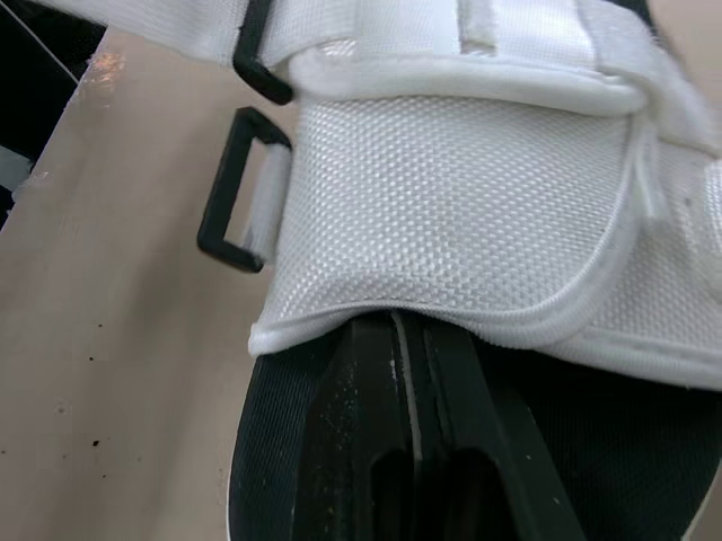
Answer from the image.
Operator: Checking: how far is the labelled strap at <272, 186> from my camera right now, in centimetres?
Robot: The labelled strap at <272, 186> sits 8.9cm from the camera.
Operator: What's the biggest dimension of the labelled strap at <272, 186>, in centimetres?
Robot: At full length, the labelled strap at <272, 186> measures close to 2.3cm.
